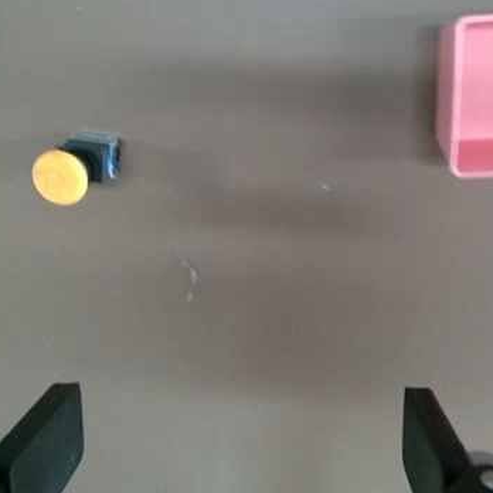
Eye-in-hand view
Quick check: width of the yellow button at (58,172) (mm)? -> Looks like 40 mm.
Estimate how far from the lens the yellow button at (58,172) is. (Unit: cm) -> The yellow button at (58,172) sits about 38.0 cm away.
